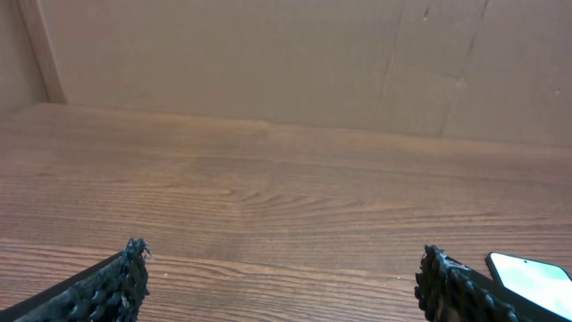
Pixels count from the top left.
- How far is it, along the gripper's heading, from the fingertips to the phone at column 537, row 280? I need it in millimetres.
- about 141 mm
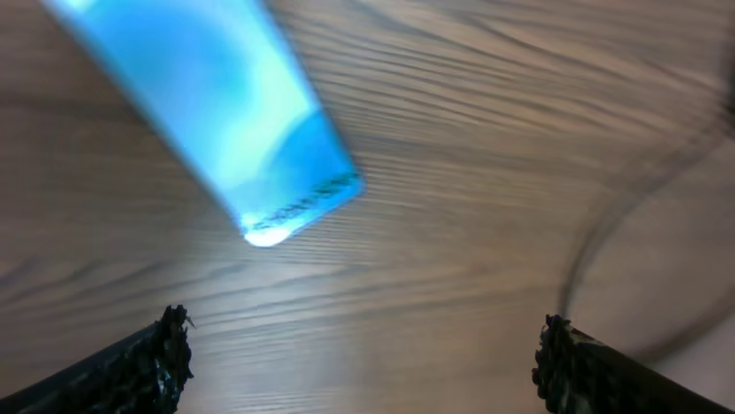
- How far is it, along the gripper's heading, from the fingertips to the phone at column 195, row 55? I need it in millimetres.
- about 116 mm
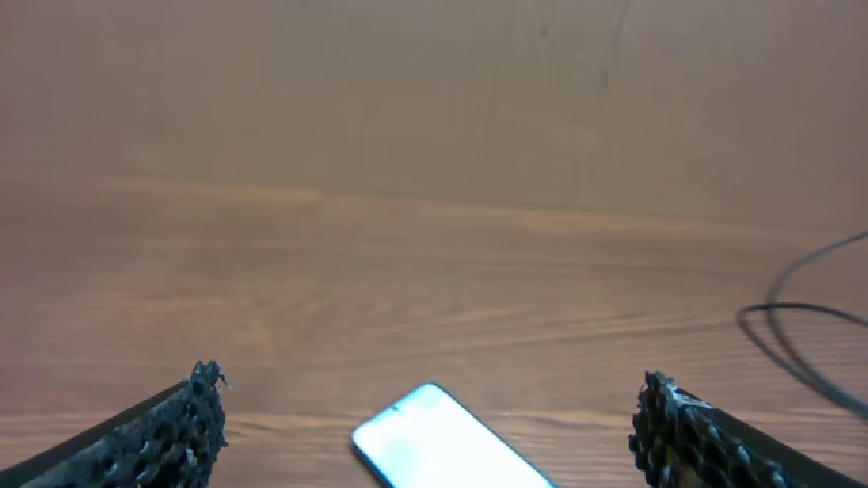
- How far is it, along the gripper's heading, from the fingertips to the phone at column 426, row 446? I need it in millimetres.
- about 119 mm
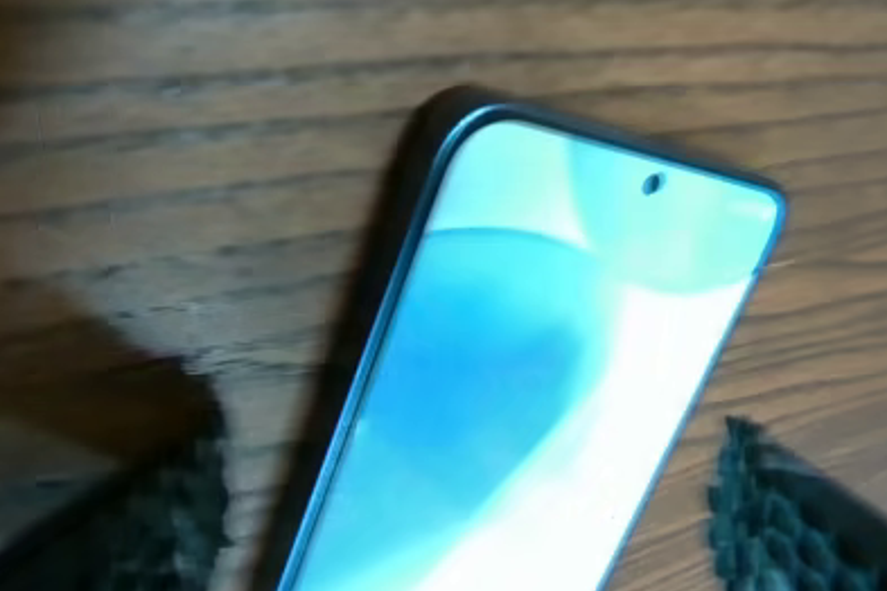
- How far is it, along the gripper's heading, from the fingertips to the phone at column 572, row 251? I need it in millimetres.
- about 20 mm
